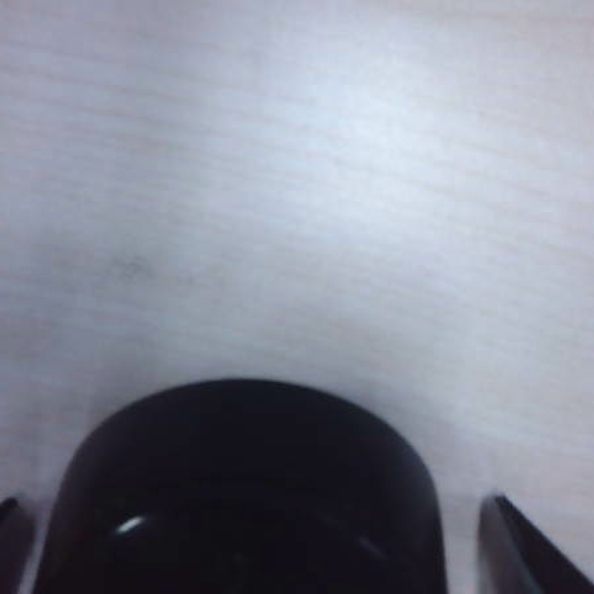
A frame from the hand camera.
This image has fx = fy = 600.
1. Give the distance from the end effector fingertips to the spot at (237, 489).
around 0.025 m
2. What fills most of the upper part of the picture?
It's a pale surface with a faint wood-like grain.
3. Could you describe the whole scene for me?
The view looks onto a pale, wood-grained surface with a soft bright patch of light near the top. A glossy, dark rounded shape rises from the bottom edge, with a dark pointed tip on either side of it. The picture is rather blurry.
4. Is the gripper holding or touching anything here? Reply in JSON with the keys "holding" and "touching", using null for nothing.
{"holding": null, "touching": null}
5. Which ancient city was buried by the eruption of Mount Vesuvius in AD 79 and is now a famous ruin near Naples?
The city was Pompeii.
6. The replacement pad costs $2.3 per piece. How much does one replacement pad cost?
$2.3 per piece
